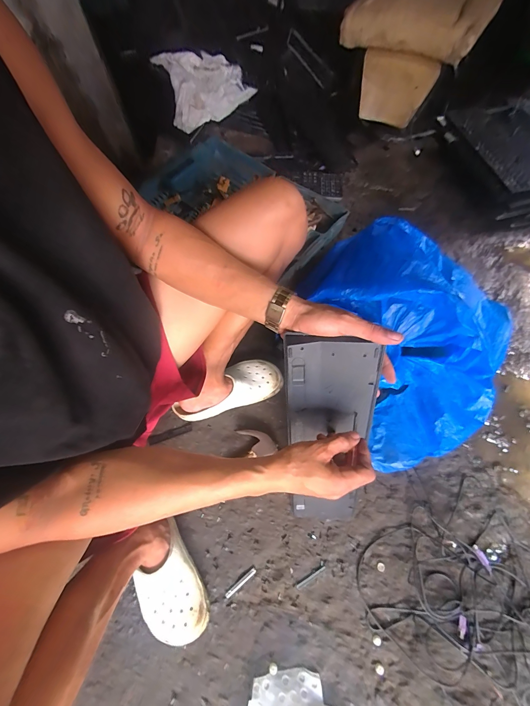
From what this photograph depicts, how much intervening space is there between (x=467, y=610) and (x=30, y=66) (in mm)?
906

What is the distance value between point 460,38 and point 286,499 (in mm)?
1394

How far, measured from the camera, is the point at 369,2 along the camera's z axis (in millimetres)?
942

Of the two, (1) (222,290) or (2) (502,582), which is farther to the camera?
(2) (502,582)

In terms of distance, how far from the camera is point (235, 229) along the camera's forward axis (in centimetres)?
41.9

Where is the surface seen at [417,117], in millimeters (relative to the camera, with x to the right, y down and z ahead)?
(580, -893, 1094)

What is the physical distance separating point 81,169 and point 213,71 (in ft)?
3.912

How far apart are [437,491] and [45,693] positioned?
0.672 meters

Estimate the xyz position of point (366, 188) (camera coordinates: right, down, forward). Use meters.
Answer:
(0.378, -0.617, 1.080)

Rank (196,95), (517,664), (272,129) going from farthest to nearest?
1. (272,129)
2. (196,95)
3. (517,664)

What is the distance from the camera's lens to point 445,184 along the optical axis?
1045 mm

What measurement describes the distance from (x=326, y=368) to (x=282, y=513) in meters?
0.395

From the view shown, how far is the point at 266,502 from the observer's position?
0.619m

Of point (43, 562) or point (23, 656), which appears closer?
point (23, 656)

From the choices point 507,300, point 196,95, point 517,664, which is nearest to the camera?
point 517,664

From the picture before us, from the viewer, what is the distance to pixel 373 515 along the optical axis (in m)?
0.601

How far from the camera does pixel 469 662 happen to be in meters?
0.497

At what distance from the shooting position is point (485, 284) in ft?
2.775

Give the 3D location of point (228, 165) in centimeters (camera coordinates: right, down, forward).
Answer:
(-13.9, -71.2, 109.9)

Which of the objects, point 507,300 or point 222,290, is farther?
point 507,300

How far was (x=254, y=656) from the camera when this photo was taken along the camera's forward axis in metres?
0.512

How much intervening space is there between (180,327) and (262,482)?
0.279 meters

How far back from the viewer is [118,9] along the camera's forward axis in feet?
4.346
